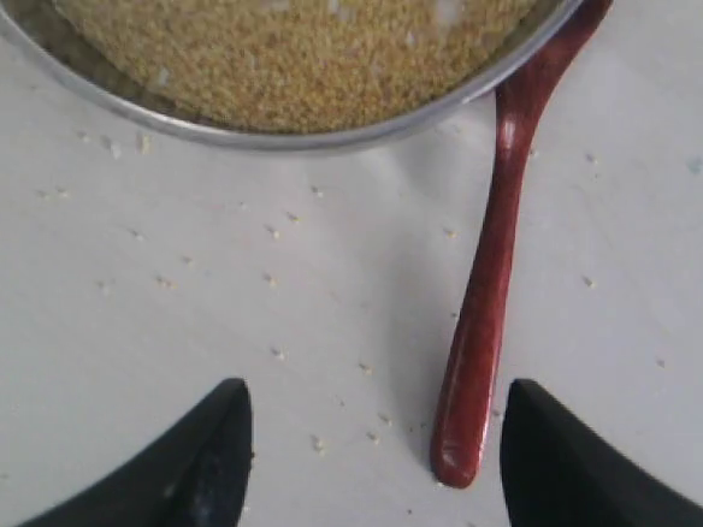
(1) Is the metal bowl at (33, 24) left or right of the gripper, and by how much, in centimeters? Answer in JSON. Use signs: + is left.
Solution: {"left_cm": 7.3}
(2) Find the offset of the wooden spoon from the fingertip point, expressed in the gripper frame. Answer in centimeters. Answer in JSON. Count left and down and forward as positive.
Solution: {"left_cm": -4.1, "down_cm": -5.8, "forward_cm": 7.1}
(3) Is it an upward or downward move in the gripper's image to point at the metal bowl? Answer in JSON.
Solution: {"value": "up"}
